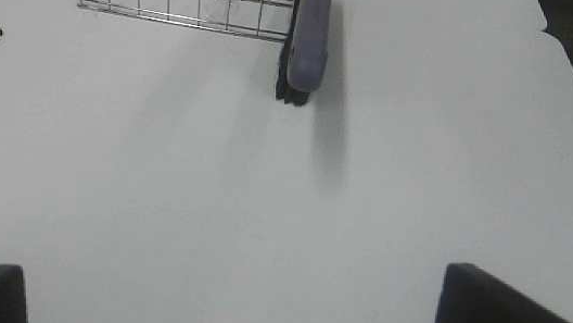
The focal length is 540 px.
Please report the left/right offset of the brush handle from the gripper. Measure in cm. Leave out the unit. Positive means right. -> 6.5
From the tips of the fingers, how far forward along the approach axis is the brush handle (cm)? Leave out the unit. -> 31.2
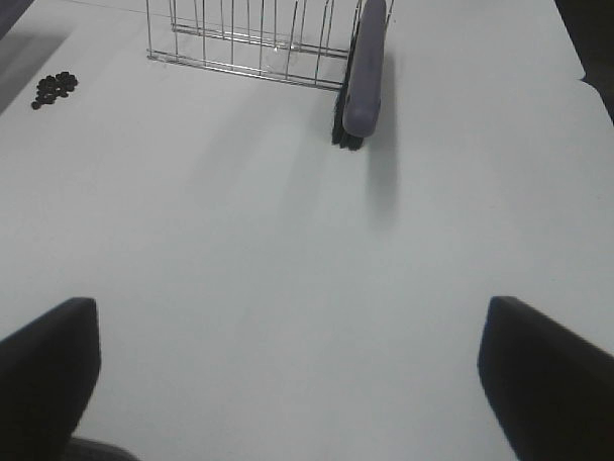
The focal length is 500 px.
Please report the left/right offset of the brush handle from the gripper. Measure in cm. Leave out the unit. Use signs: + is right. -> 6.3
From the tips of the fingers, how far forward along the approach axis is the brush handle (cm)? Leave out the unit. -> 29.8
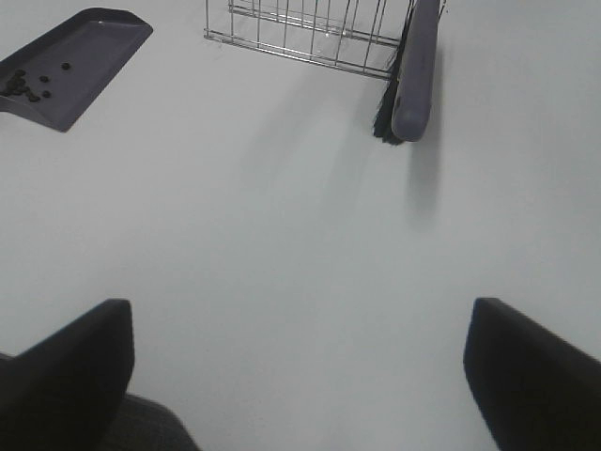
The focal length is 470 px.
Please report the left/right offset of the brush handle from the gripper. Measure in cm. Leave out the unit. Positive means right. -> 10.1
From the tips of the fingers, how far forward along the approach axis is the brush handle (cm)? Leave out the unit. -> 29.6
